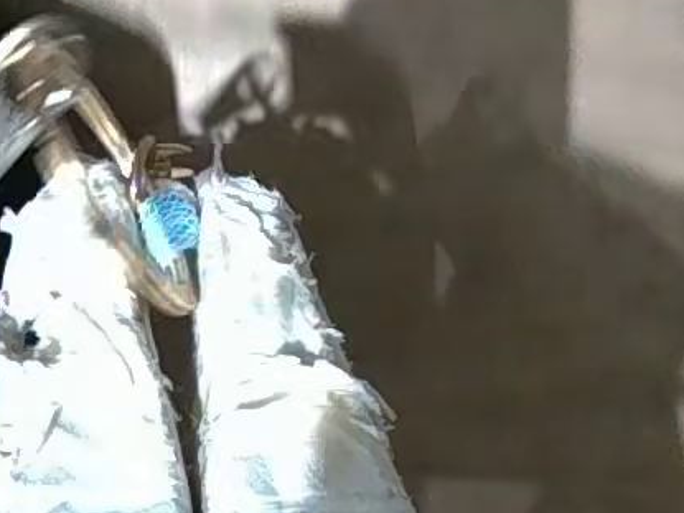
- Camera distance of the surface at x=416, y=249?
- ~28.2 centimetres.
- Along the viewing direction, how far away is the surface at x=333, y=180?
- ~27.7 centimetres.
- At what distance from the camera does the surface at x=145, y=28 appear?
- ~26.4 centimetres.
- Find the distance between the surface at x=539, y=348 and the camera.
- ~28.8 centimetres.
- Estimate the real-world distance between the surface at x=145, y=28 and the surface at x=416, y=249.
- ~8.8 centimetres.
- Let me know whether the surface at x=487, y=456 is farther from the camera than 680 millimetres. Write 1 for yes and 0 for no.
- 0
